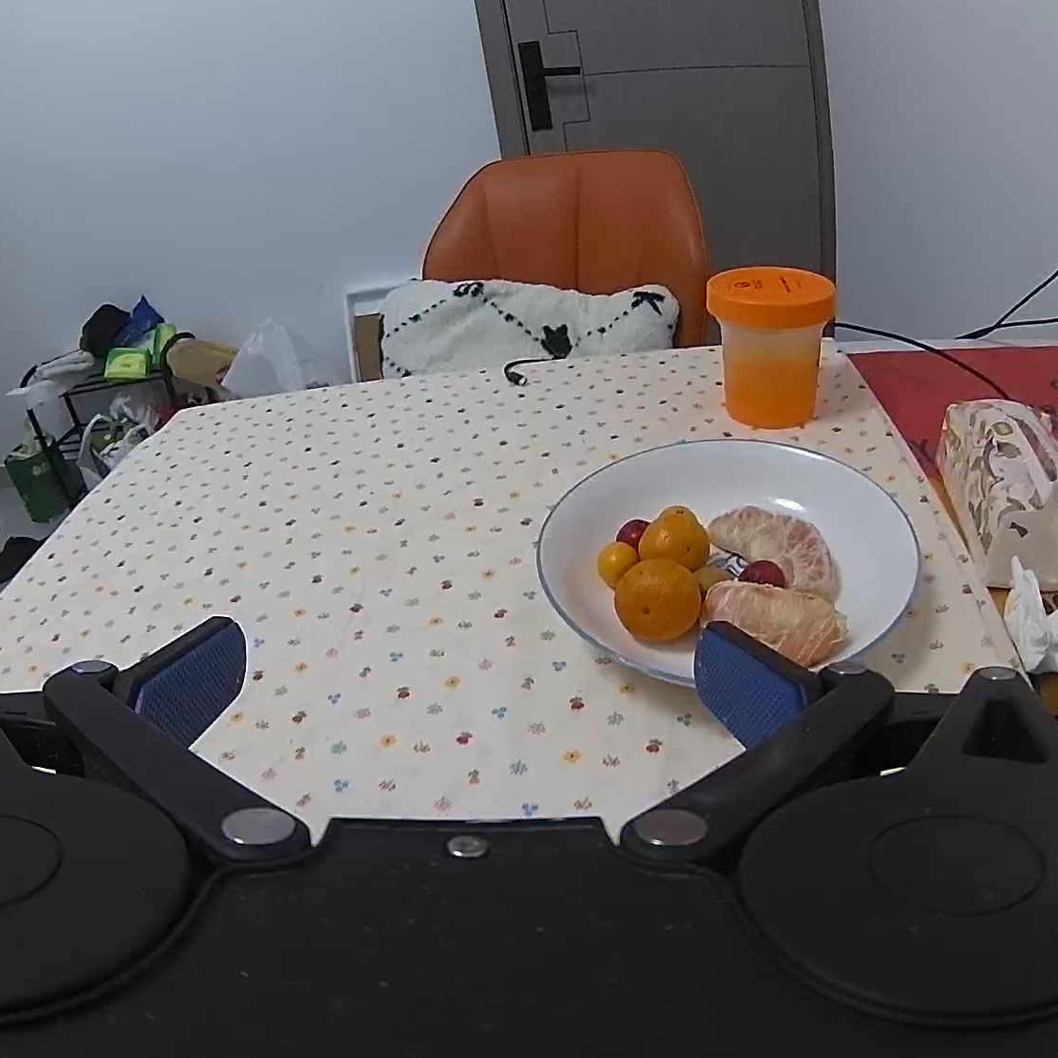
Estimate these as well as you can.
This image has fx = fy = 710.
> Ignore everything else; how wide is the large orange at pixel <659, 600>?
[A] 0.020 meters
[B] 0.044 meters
B
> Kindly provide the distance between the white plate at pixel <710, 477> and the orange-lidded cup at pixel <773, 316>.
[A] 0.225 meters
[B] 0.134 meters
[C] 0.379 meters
B
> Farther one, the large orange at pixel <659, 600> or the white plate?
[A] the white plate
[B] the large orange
A
